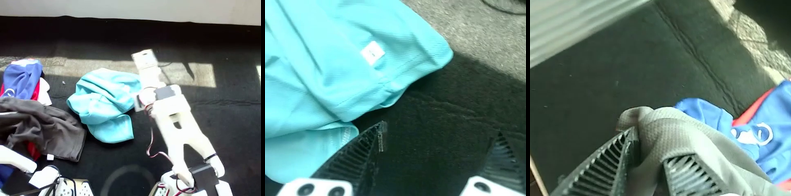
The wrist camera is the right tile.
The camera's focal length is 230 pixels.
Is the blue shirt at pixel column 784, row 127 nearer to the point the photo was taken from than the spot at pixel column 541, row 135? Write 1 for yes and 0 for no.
1
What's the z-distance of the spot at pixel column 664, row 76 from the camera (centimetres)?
41.2 cm
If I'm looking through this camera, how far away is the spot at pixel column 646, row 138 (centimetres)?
12.3 cm
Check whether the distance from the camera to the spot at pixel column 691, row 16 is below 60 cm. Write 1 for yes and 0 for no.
1
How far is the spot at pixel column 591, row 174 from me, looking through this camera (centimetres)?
9.3 cm
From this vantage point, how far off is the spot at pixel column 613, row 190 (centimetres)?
8.7 cm
